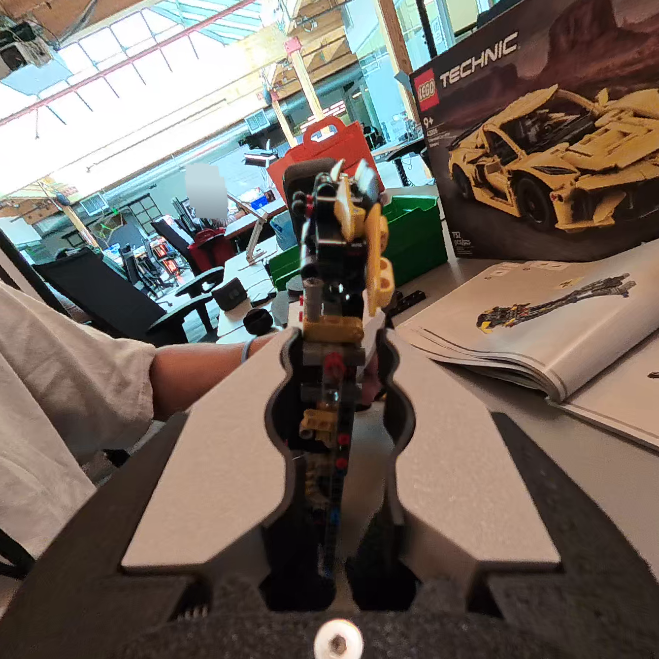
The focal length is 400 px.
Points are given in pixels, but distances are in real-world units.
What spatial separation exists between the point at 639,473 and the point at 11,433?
0.433 meters

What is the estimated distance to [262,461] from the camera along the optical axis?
0.079 metres

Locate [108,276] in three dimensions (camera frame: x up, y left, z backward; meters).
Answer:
(0.194, 0.854, -1.617)

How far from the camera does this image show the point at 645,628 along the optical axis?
4.9 centimetres

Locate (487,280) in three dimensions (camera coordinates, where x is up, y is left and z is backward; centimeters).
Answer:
(6.1, -21.2, -52.9)

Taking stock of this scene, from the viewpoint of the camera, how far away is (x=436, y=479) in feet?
0.240

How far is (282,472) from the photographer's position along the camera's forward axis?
0.076 meters

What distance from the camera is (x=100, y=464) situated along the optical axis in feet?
1.932

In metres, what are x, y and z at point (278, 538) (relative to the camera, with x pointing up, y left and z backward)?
(-0.038, 0.009, -0.068)

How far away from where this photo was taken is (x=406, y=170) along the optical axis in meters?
4.953

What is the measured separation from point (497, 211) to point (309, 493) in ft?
1.622

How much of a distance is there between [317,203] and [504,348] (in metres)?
0.265

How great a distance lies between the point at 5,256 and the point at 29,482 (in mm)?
649

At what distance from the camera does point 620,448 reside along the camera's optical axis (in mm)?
236

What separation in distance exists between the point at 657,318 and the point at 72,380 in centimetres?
52.0

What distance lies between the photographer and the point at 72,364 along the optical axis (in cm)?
39.8

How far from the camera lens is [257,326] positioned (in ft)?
2.442

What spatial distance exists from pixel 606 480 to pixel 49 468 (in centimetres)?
40.1
